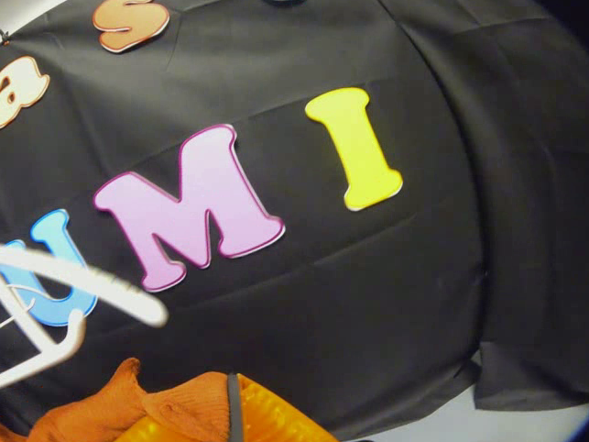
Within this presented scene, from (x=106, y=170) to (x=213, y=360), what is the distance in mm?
598

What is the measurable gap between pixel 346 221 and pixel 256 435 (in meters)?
0.62

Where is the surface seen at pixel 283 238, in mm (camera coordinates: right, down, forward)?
(-24, 44, 642)

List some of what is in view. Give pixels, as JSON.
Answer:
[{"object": "garment", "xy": [92, 418]}]

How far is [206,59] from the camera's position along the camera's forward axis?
571 mm

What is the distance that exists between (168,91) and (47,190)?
1.313ft

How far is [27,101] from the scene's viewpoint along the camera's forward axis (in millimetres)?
464

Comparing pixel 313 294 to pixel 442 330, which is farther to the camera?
pixel 442 330

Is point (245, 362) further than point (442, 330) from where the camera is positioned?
No

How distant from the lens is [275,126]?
2.019 ft

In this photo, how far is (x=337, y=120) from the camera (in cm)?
63.9

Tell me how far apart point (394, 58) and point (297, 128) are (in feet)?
1.30

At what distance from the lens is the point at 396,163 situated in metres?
0.68

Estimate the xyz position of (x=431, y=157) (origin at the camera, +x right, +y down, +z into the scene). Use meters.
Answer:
(0.374, -0.191, 0.705)

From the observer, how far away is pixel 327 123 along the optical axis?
63.5cm

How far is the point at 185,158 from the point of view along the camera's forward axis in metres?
0.58

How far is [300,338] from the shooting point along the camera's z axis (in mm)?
700
